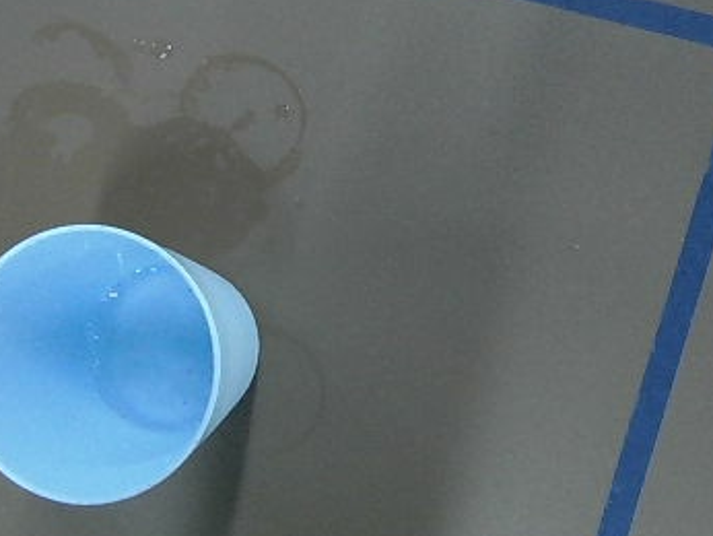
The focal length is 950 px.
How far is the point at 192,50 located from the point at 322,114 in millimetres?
53

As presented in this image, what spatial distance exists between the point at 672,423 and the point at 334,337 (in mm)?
119

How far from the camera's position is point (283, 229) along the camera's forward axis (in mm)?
337

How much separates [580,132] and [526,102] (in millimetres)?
21

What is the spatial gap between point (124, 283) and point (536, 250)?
5.64 inches

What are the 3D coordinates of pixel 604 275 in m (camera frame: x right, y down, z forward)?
(0.084, 0.002, 0.320)

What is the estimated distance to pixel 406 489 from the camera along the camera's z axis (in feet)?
1.084

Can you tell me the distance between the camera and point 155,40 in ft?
1.130

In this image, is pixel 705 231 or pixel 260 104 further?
pixel 260 104

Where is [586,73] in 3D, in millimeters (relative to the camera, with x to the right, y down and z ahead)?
(78, -66, 322)

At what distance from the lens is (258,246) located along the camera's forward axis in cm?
33.9

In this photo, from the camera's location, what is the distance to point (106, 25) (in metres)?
0.347

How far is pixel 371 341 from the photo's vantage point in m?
0.332

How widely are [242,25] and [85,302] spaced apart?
0.111 metres

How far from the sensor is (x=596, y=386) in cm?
32.1

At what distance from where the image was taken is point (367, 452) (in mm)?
332

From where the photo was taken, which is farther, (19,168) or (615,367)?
(19,168)

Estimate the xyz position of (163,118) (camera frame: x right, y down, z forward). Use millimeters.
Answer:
(-69, -54, 344)

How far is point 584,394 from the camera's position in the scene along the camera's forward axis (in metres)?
0.321

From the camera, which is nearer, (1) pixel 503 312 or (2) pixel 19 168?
(1) pixel 503 312

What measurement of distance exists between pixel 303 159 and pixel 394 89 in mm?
40
